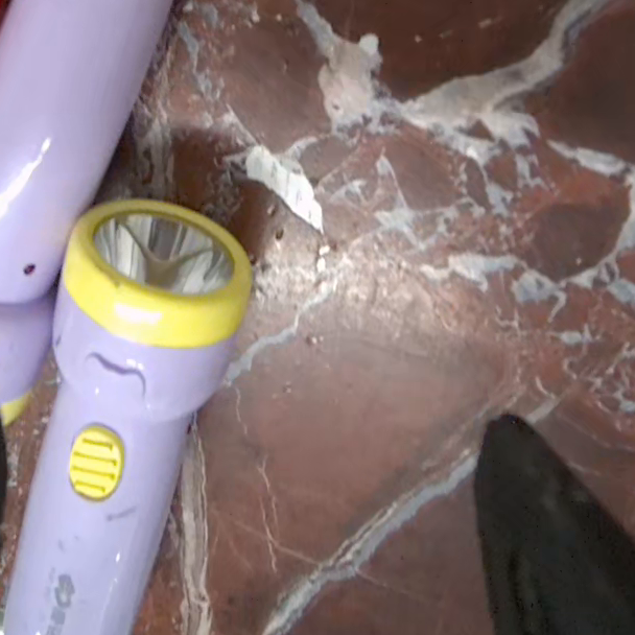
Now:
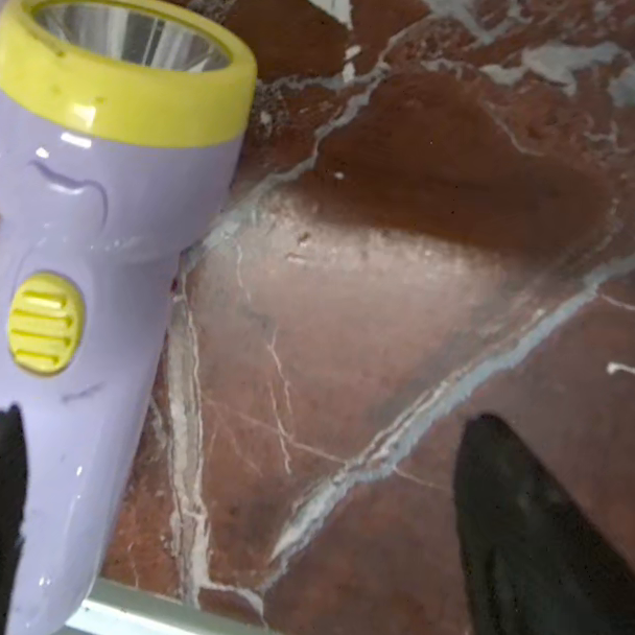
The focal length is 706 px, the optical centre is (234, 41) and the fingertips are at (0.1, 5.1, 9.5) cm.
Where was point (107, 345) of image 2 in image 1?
[140, 479]
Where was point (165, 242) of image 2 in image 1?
[185, 405]
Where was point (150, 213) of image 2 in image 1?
[176, 387]
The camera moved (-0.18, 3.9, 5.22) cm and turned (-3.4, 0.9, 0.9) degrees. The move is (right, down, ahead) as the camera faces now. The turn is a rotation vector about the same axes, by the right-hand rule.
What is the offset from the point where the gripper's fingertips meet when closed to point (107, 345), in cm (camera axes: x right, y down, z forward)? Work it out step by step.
Same point in image 1: (140, 479)
Lens distortion: small, but non-square pixels can throw off triangulation
Depth by eye ≈ 12.4 cm
Right of the camera ≈ -2.2 cm
Down from the camera ≈ 5.0 cm
Offset = (right, down, depth) − fingertips = (-2.2, 5.0, 12.4) − (0.1, 5.1, 9.5) = (-2.3, -0.1, 2.9) cm
Between the fingers? no
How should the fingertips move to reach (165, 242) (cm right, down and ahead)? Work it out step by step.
Same point in image 1: (185, 405)
Lens distortion: small, but non-square pixels can throw off triangulation
Depth by eye ≈ 11.6 cm
Right of the camera ≈ -1.1 cm
Down from the camera ≈ 3.1 cm
Offset = (right, down, depth) − fingertips = (-1.1, 3.1, 11.6) − (0.1, 5.1, 9.5) = (-1.2, -2.0, 2.1) cm
Between the fingers? no
